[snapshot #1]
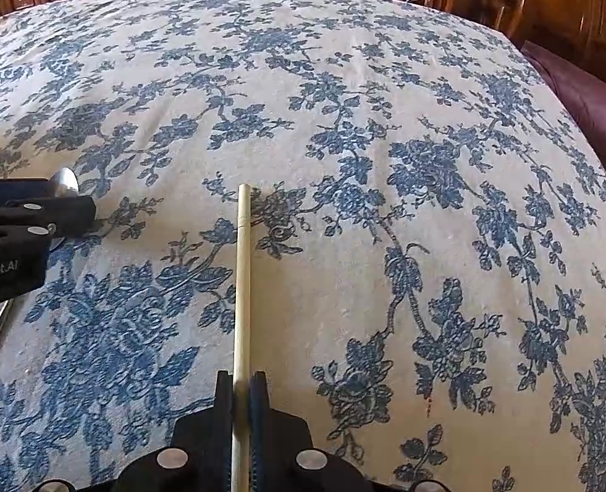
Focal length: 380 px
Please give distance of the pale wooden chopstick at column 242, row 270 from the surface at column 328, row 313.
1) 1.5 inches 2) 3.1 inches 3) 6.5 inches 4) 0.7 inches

1) 1.5 inches

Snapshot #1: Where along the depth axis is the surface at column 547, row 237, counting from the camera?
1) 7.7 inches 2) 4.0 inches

1) 7.7 inches

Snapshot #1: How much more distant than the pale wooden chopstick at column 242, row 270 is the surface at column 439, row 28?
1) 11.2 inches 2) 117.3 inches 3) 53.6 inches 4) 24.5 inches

1) 11.2 inches

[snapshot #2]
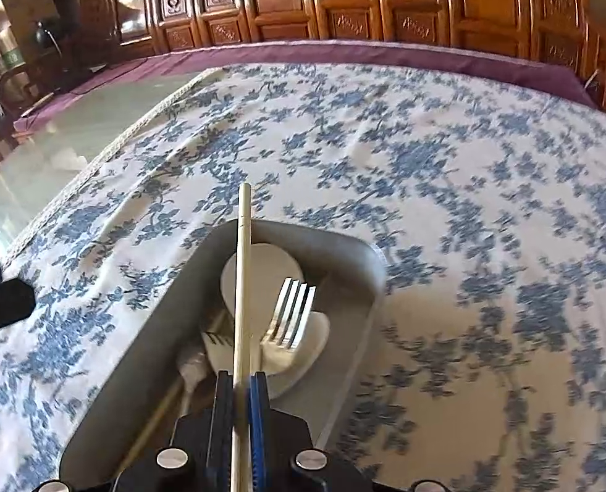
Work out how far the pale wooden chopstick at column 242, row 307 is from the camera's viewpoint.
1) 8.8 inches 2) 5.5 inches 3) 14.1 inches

2) 5.5 inches

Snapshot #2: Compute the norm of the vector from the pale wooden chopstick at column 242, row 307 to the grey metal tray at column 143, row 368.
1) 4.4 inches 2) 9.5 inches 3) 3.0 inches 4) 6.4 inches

1) 4.4 inches

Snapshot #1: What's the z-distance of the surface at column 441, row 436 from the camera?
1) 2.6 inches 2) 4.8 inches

2) 4.8 inches

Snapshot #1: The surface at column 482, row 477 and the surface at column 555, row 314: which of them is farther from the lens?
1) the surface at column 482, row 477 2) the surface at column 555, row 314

2) the surface at column 555, row 314

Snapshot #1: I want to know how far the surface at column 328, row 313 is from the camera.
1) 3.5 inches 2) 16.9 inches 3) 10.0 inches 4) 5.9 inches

4) 5.9 inches

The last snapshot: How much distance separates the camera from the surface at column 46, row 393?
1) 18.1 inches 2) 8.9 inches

2) 8.9 inches

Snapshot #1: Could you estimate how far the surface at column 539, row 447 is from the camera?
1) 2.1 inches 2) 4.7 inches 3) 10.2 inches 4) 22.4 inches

2) 4.7 inches

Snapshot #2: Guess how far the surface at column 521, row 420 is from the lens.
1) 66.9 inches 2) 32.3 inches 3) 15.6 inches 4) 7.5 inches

4) 7.5 inches

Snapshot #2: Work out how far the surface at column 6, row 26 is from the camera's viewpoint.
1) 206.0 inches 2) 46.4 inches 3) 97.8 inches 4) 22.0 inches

2) 46.4 inches

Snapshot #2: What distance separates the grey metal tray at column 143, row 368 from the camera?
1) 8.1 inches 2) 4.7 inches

1) 8.1 inches

